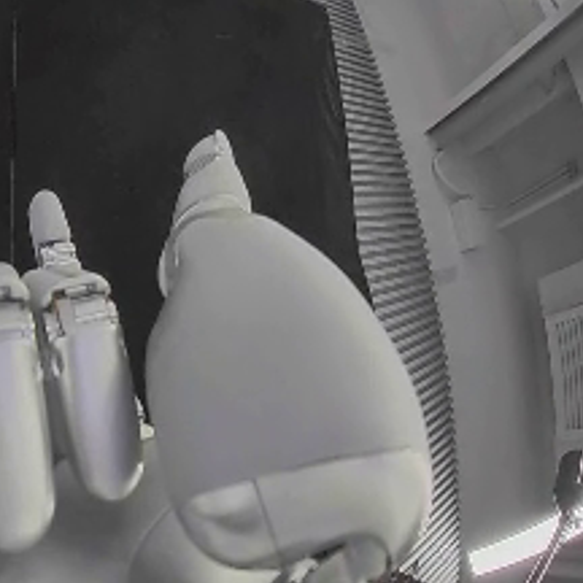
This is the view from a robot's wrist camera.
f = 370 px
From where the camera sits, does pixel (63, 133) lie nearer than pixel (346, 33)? yes
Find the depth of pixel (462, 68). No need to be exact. It's 2.43 m away.
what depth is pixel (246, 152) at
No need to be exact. It's about 1.13 m away.
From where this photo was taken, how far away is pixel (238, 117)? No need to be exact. Depth: 1.11 m.
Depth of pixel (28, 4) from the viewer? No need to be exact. 0.67 m.
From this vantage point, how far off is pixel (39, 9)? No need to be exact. Maybe 0.69 m.
